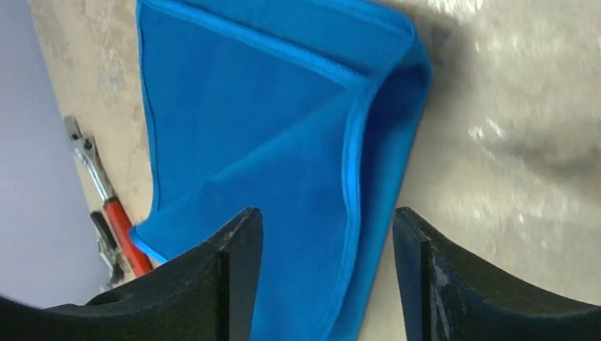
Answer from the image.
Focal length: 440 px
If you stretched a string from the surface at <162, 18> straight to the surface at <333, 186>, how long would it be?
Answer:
Approximately 17.9 centimetres.
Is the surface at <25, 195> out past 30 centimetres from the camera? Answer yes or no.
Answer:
Yes.
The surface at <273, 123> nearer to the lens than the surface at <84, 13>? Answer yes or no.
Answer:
Yes.
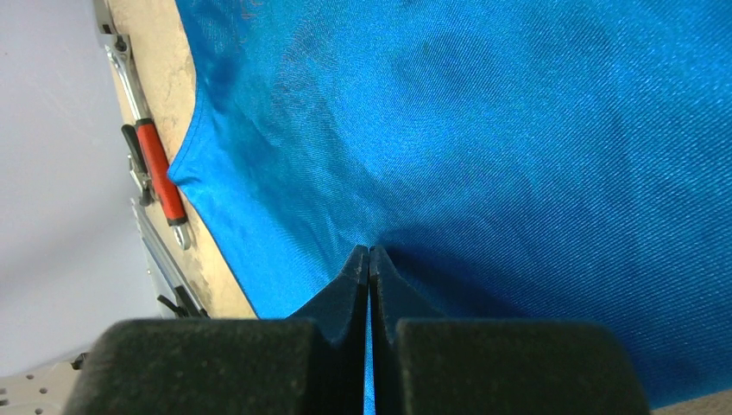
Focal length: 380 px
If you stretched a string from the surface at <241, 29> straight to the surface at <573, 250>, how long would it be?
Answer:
Approximately 17.3 centimetres.
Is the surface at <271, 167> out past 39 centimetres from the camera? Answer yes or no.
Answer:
No.
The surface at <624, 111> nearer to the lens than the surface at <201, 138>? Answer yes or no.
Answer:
Yes.
